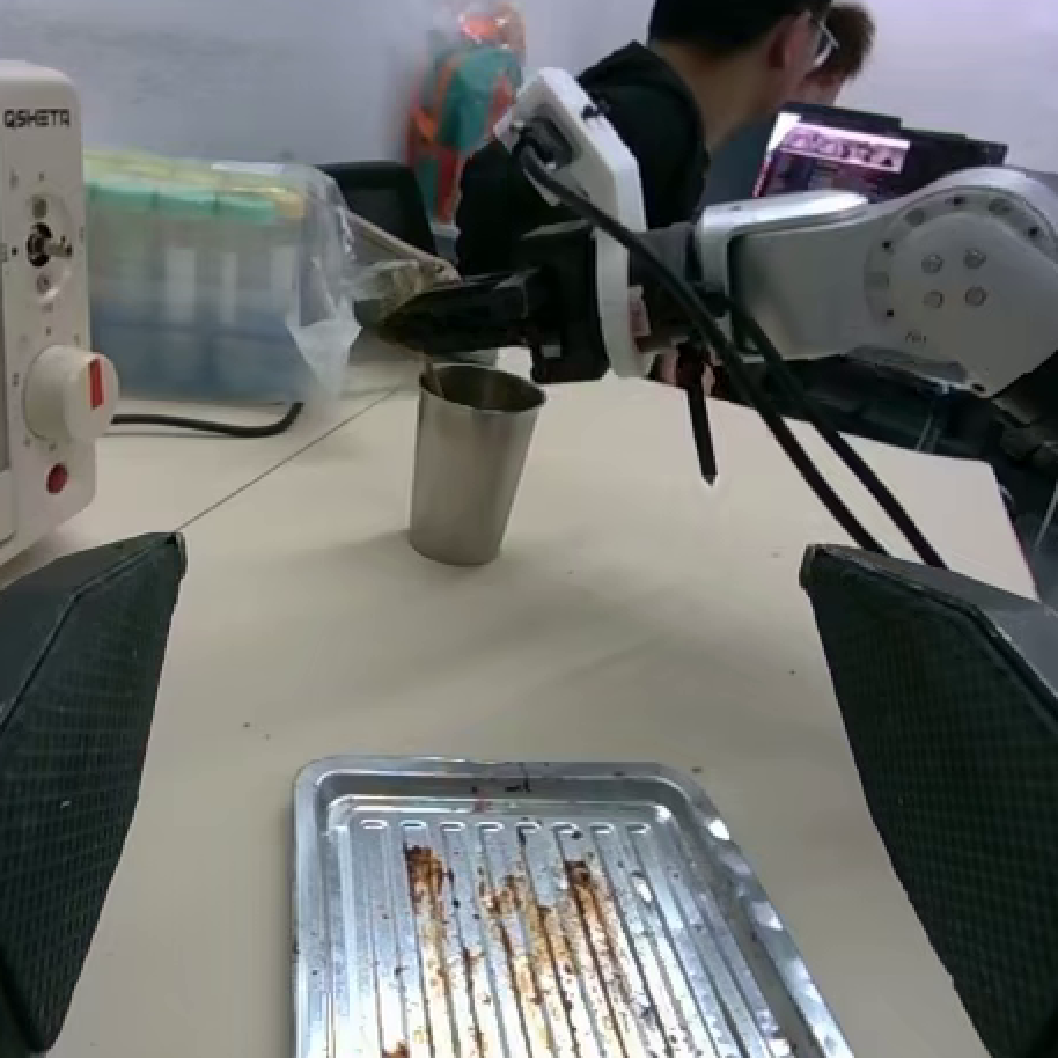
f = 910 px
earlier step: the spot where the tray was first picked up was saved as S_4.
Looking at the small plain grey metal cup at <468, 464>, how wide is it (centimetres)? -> Roughly 5.1 cm
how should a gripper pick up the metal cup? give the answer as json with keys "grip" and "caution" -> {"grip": "close gently around the sides and keep it upright", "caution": "don't knock the other robot arm or the stick poking out of the cup"}
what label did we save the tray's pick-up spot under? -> it was saved as S_4.
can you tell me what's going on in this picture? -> a robot arm is reaching over a metal cup on a pale table, with a dirty ridged metal tray in front, part of a white appliance on the left and people near a laptop behind.
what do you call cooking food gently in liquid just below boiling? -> simmering
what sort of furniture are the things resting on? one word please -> table
